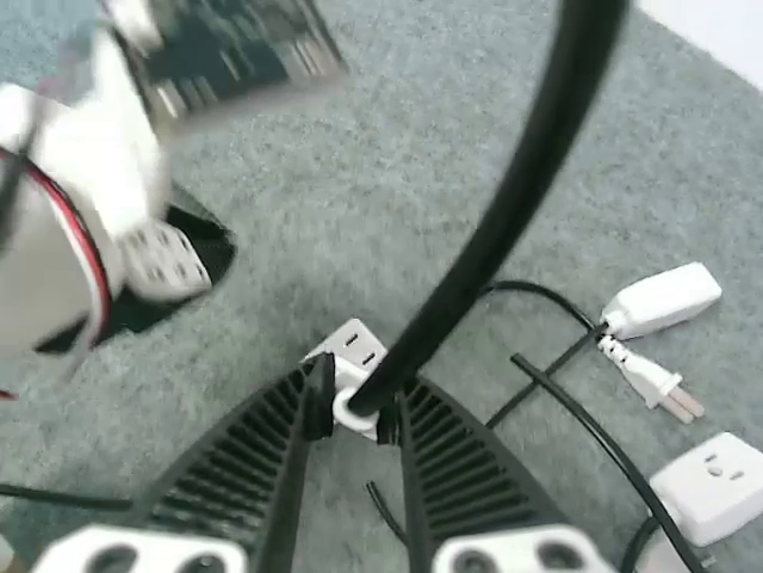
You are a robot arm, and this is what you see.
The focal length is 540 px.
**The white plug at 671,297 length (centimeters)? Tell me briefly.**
I make the white plug at 671,297 about 5.6 cm.

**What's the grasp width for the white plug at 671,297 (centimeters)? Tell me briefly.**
The white plug at 671,297: about 2.8 cm.

